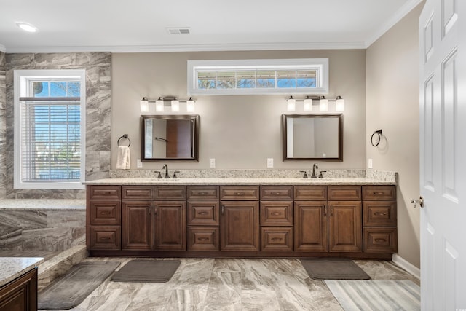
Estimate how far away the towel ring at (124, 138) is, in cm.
394.3
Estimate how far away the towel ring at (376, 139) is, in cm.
351.8
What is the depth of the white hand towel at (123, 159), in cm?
385.5
